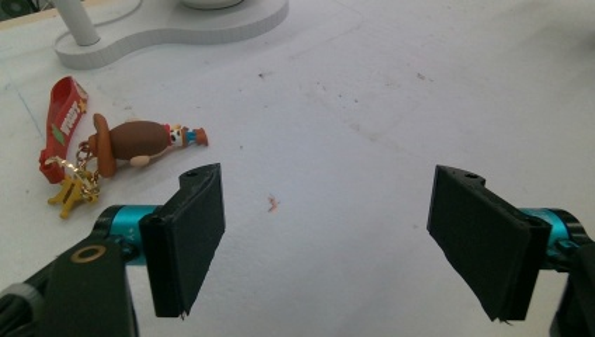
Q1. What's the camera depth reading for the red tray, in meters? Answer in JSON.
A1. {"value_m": null}

